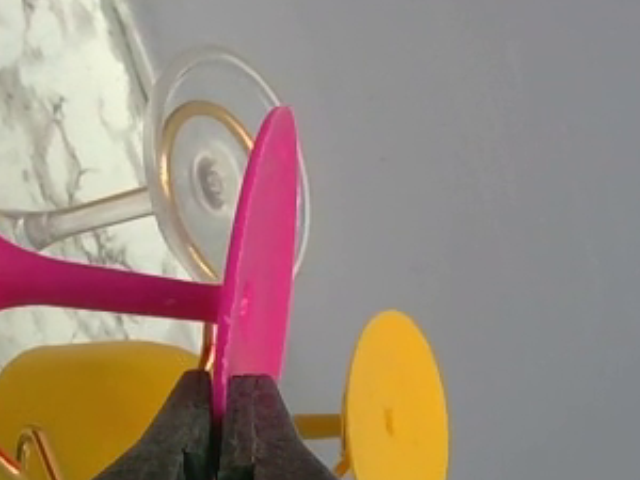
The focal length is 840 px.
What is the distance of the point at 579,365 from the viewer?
63.3 cm

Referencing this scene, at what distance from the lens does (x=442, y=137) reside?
2.018 ft

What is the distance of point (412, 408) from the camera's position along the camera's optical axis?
0.29 m

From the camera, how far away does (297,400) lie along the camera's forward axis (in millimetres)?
758

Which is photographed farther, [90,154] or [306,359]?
[306,359]

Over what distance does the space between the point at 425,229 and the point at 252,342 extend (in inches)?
19.69

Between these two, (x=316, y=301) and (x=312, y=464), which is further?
(x=316, y=301)

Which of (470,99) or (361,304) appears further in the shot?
(361,304)

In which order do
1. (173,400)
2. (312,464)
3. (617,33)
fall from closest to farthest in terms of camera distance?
(312,464), (173,400), (617,33)

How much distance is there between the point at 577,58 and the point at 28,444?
447mm

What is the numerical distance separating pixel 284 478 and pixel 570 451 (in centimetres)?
61.9

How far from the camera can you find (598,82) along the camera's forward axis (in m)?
0.56

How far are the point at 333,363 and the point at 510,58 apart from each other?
0.30m

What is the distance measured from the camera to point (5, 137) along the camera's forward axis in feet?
1.77

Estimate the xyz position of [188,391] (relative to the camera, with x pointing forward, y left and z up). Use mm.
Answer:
(127, 20, -23)

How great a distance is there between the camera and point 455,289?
2.142 feet

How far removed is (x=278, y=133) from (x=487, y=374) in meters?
0.55

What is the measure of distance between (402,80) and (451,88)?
36 millimetres

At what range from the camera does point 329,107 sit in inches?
25.28

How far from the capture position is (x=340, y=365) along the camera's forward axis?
0.73m

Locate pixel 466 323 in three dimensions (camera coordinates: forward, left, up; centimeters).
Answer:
(65.9, -11.3, -6.5)

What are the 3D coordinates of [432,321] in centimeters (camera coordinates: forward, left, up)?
(67.2, -8.8, -6.5)

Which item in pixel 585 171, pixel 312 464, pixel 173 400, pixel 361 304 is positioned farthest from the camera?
pixel 361 304
